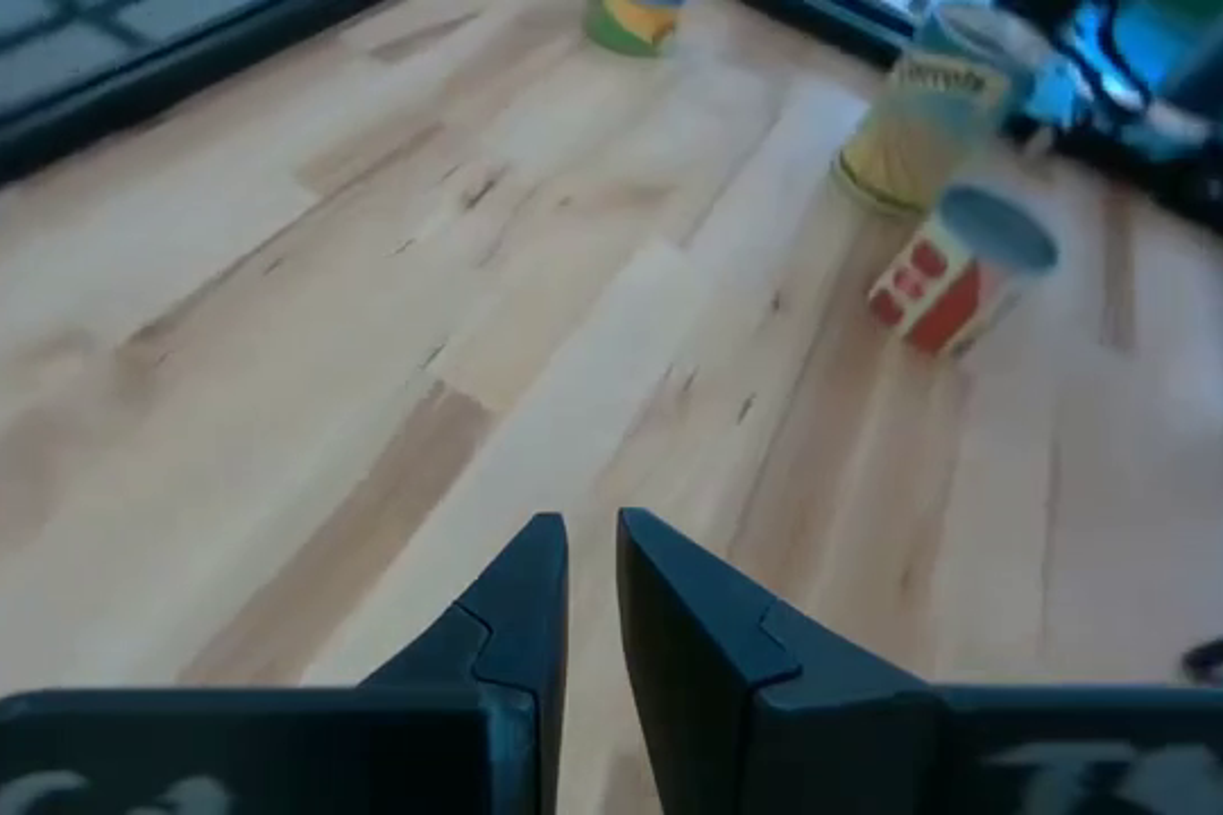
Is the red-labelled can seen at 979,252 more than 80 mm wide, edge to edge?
No
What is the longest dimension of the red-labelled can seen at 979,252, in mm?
Around 82 mm
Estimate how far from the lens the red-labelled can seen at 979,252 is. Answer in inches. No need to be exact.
Around 13 in
